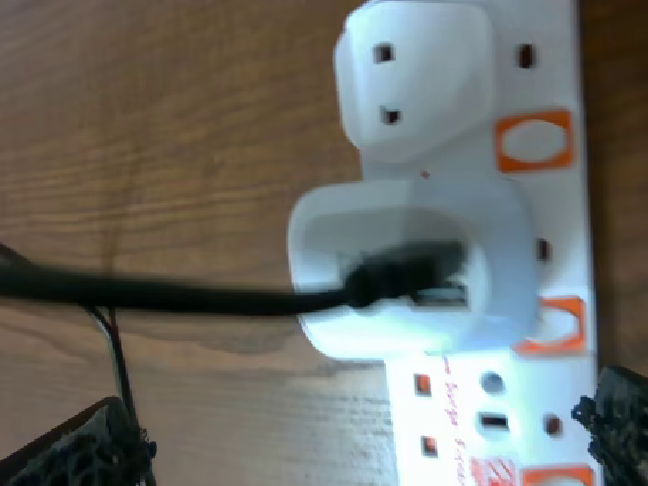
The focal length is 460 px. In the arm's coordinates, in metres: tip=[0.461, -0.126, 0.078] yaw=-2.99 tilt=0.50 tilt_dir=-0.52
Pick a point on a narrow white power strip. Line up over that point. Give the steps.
Narrow white power strip: pixel (489, 438)
Spot straight below the gripper: (396, 365)
Offset right in the picture ~ 0.022 m
Offset up in the picture ~ -0.032 m
Picture right, in the arm's axes = (cos(yaw), sin(yaw)) = (cos(-2.99), sin(-2.99)) = (-0.989, -0.151)
Picture up, in the arm's axes = (-sin(yaw), cos(yaw)) = (0.151, -0.989)
Move = offset right * picture right + offset up * picture up = 0.022 * (-0.989, -0.151) + (-0.032) * (0.151, -0.989) = (-0.027, 0.028) m
New position = tip + move = (0.461, -0.126) + (-0.027, 0.028) = (0.434, -0.098) m
Length of the move = sqrt((-0.027)**2 + 0.028**2) = 0.039 m
Lined up to begin with (within 0.02 m)? 0.039 >= 0.02, so no
